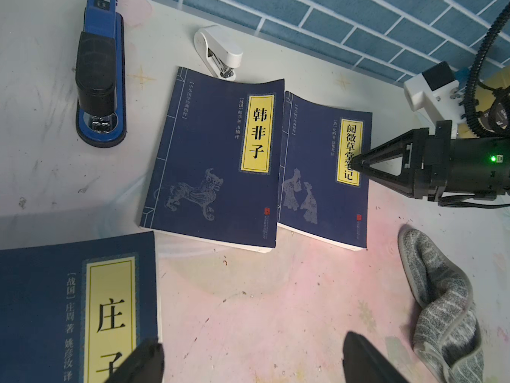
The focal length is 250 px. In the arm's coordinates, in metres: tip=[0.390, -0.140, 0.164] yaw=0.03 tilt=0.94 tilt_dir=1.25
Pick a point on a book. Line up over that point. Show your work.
Book: pixel (20, 326)
Going straight down, the gripper lands at: (179, 321)
Gap right in the picture ≈ -0.096 m
Gap up in the picture ≈ 0.002 m
Picture right, in the arm's axes = (cos(yaw), sin(yaw)) = (cos(0.03), sin(0.03)) = (1.000, 0.030)
Picture up, in the arm's axes = (-sin(yaw), cos(yaw)) = (-0.030, 1.000)
Move = gap right * picture right + gap up * picture up = -0.096 * (1.000, 0.030) + 0.002 * (-0.030, 1.000) = (-0.096, -0.001) m
Target = tip + move = (0.390, -0.140) + (-0.096, -0.001) = (0.294, -0.141) m
Length of the move = sqrt((-0.096)^2 + (-0.001)^2) = 0.096 m
Lined up before moving (within 0.02 m)? 0.096 >= 0.02, so no
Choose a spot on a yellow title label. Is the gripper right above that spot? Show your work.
Yellow title label: pixel (259, 111)
Going straight down, the gripper lands at: (179, 321)
Gap right in the picture ≈ 0.063 m
Gap up in the picture ≈ 0.205 m
Picture right, in the arm's axes = (cos(yaw), sin(yaw)) = (cos(0.03), sin(0.03)) = (1.000, 0.030)
Picture up, in the arm's axes = (-sin(yaw), cos(yaw)) = (-0.030, 1.000)
Move = gap right * picture right + gap up * picture up = 0.063 * (1.000, 0.030) + 0.205 * (-0.030, 1.000) = (0.057, 0.207) m
Target = tip + move = (0.390, -0.140) + (0.057, 0.207) = (0.447, 0.067) m
Length of the move = sqrt(0.057^2 + 0.207^2) = 0.215 m
Lined up (within 0.02 m)? 0.215 >= 0.02, so no
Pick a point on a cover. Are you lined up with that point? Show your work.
Cover: pixel (212, 190)
Going straight down, the gripper lands at: (179, 321)
Gap right in the picture ≈ 0.017 m
Gap up in the picture ≈ 0.113 m
Picture right, in the arm's axes = (cos(yaw), sin(yaw)) = (cos(0.03), sin(0.03)) = (1.000, 0.030)
Picture up, in the arm's axes = (-sin(yaw), cos(yaw)) = (-0.030, 1.000)
Move = gap right * picture right + gap up * picture up = 0.017 * (1.000, 0.030) + 0.113 * (-0.030, 1.000) = (0.014, 0.114) m
Target = tip + move = (0.390, -0.140) + (0.014, 0.114) = (0.404, -0.026) m
Length of the move = sqrt(0.014^2 + 0.114^2) = 0.115 m
Lined up (within 0.02 m)? 0.115 >= 0.02, so no
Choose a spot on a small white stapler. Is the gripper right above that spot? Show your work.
Small white stapler: pixel (219, 52)
Going straight down, the gripper lands at: (179, 321)
Gap right in the picture ≈ 0.010 m
Gap up in the picture ≈ 0.267 m
Picture right, in the arm's axes = (cos(yaw), sin(yaw)) = (cos(0.03), sin(0.03)) = (1.000, 0.030)
Picture up, in the arm's axes = (-sin(yaw), cos(yaw)) = (-0.030, 1.000)
Move = gap right * picture right + gap up * picture up = 0.010 * (1.000, 0.030) + 0.267 * (-0.030, 1.000) = (0.002, 0.267) m
Target = tip + move = (0.390, -0.140) + (0.002, 0.267) = (0.392, 0.127) m
Length of the move = sqrt(0.002^2 + 0.267^2) = 0.267 m
Lined up (within 0.02 m)? 0.267 >= 0.02, so no
